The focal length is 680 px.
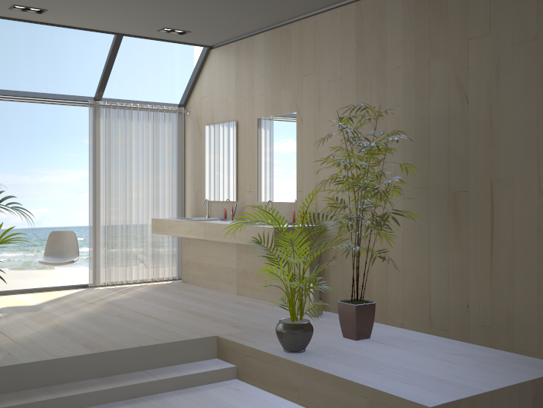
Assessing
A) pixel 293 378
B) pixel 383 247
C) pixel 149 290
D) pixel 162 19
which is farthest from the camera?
pixel 149 290

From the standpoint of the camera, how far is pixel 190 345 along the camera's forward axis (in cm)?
501

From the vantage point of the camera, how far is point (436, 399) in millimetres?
3592

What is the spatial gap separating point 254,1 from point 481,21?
205cm

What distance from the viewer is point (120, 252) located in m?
7.75

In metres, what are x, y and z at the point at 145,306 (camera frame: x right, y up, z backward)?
(-1.20, -0.97, -6.45)

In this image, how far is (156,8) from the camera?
20.2ft

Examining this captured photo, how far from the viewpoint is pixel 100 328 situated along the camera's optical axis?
540 centimetres

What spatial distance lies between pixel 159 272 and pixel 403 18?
4257 millimetres

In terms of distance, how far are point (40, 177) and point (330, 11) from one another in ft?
41.8

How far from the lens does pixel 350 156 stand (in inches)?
198

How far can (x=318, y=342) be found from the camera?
4.94 m

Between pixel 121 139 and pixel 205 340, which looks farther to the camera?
pixel 121 139

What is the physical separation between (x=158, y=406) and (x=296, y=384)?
0.88m

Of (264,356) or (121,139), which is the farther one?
(121,139)

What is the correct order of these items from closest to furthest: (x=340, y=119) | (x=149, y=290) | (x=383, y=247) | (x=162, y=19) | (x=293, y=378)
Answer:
(x=293, y=378) < (x=340, y=119) < (x=383, y=247) < (x=162, y=19) < (x=149, y=290)

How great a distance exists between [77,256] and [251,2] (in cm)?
318

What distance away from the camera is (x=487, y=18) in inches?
187

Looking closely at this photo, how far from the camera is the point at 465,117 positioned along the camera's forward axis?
4918 mm

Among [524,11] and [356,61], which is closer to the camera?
[524,11]

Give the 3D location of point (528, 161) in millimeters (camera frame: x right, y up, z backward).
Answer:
(1700, 280, -4514)

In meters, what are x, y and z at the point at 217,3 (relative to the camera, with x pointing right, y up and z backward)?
(-0.48, 1.78, -5.99)

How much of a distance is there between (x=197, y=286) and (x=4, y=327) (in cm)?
266
